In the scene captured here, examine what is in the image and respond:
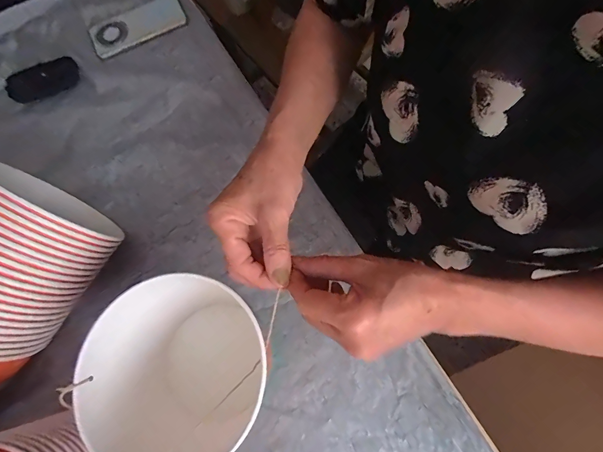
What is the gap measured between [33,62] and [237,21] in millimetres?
406

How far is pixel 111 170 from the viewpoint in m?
0.493

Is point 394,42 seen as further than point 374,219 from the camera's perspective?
No

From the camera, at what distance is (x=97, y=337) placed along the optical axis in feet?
0.968

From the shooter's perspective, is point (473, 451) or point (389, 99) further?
point (473, 451)

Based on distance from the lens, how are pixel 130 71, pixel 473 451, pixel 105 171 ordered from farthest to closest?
1. pixel 130 71
2. pixel 105 171
3. pixel 473 451

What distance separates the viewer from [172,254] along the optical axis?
1.463 feet

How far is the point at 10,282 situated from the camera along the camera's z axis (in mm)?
350

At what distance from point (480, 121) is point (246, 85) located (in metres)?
0.390

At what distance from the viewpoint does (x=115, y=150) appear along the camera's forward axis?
0.503 m

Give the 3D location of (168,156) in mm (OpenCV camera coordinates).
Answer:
(-198, -104, 495)

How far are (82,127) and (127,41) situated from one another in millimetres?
169

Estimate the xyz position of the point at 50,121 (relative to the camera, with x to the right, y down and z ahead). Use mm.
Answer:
(-393, -163, 525)

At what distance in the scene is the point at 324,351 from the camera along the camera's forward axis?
39.6 cm

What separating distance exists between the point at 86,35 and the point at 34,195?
1.079 ft

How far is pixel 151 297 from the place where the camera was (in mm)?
329

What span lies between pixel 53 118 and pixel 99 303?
0.309 metres

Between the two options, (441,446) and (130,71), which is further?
(130,71)

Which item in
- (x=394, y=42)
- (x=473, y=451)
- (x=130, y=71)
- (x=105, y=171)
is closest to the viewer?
(x=394, y=42)

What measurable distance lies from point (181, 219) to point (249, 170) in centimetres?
22.5

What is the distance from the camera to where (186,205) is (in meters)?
0.472

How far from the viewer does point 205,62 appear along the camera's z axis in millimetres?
538

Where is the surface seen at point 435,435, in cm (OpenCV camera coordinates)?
(14.9, 23.3, 35.8)
